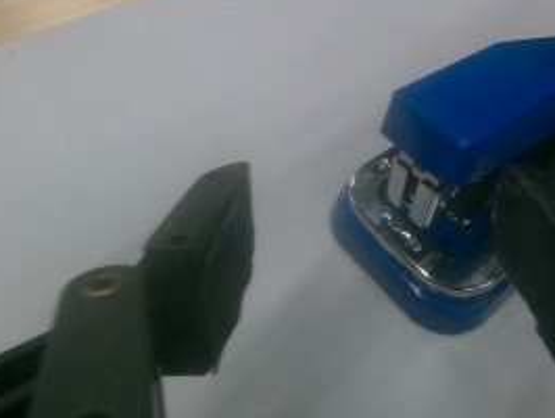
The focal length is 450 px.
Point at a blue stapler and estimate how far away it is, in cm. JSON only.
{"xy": [472, 118], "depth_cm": 10.0}
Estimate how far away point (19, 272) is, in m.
0.135
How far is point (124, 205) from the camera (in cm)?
15.2
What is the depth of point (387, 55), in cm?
21.3
